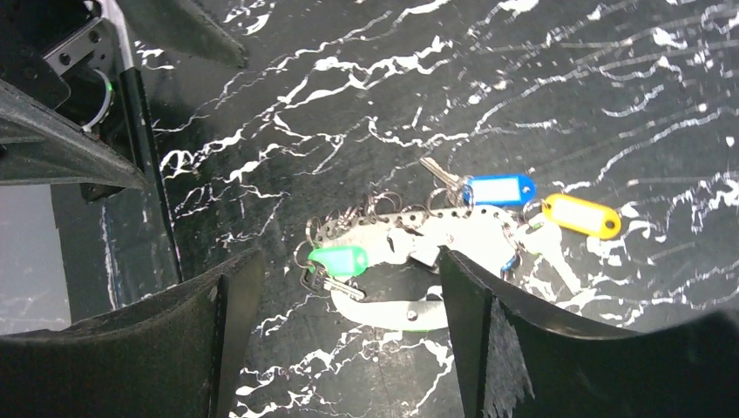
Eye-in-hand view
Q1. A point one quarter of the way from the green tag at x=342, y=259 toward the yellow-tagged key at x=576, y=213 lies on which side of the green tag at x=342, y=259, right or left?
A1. Right

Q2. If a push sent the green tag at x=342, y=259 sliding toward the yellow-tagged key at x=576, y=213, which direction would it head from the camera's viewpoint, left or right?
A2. Right

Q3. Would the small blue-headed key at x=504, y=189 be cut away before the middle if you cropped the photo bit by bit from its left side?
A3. No

